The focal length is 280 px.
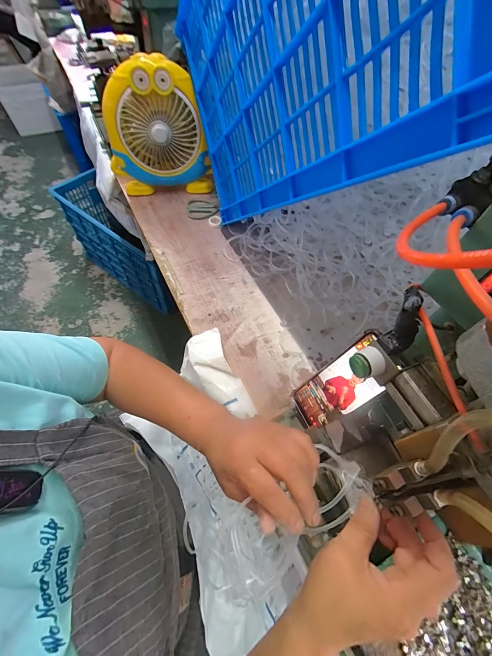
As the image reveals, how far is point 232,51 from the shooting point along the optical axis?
0.426 m

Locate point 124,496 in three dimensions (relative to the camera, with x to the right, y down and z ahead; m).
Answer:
(-0.105, 0.145, 0.246)

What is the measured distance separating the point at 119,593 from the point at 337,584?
6.44 inches

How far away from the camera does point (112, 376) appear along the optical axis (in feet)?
1.092

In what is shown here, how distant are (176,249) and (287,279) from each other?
277 millimetres

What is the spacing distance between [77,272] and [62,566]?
166.0cm

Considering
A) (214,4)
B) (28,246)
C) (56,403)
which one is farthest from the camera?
(28,246)

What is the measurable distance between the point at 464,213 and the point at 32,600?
381mm

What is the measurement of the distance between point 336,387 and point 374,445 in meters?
0.130

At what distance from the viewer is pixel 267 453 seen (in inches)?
9.25

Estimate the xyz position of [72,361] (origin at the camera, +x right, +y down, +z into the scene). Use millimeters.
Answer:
(-184, 35, 302)

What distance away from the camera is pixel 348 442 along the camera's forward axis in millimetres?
282

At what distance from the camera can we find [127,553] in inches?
9.28

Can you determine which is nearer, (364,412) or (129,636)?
(129,636)

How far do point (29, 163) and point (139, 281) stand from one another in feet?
5.081

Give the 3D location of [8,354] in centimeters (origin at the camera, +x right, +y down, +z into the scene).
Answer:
(-20.2, 2.3, 24.2)

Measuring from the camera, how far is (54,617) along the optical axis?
19.0cm

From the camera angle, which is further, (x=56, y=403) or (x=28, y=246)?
(x=28, y=246)

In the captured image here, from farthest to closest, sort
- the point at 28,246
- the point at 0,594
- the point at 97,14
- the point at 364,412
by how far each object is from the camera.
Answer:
the point at 28,246 > the point at 97,14 > the point at 364,412 > the point at 0,594

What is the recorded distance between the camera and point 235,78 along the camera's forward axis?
446 millimetres

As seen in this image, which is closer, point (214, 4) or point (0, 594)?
point (0, 594)

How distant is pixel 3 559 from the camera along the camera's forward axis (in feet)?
0.570

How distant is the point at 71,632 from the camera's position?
18.7 cm
